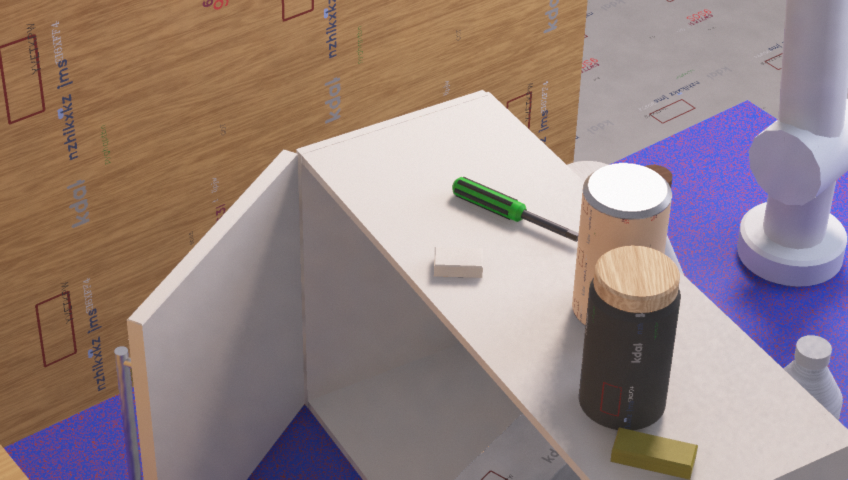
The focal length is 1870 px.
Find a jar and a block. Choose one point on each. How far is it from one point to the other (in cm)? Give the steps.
Jar: at (629, 337), depth ≈ 128.9 cm
Block: at (654, 453), depth ≈ 131.6 cm
Difference across the image ≈ 8.6 cm
Depth difference = 131.6 - 128.9 = 2.7 cm
Distance = √(difference across the image² + depth difference²) = √(8.6² + 2.7²) = 9.0 cm
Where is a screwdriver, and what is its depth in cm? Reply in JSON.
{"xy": [504, 206], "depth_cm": 153.5}
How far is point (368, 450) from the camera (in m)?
1.743
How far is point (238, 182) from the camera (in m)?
2.195
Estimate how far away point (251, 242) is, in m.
1.576
